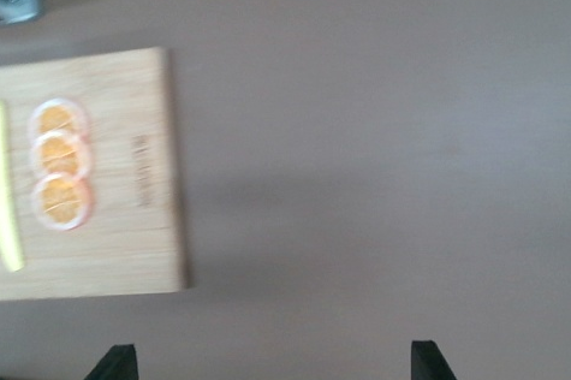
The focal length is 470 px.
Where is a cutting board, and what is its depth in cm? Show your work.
Pixel: (125, 250)
Opposite edges: (39, 63), (52, 296)
Size in pixels = √((52 - 39)² + (296 - 63)²) = 233 px
True size ≈ 23.5 cm
Distance from the camera = focal length × true size / size in pixels = 470 × 23.5 / 233 = 47.4 cm
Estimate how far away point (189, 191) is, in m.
0.47
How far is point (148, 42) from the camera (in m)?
0.47
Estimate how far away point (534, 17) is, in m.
0.42
